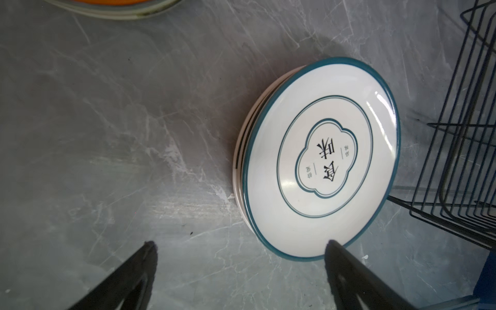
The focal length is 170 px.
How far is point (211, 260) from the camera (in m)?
0.182
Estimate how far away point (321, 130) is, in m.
0.168
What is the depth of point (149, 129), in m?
0.141
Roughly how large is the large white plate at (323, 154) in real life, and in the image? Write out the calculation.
Real size ≈ 17.9 cm
Edges: (283, 256), (358, 61)
Size in pixels = √((358 − 283)² + (256 − 61)²) = 209 px
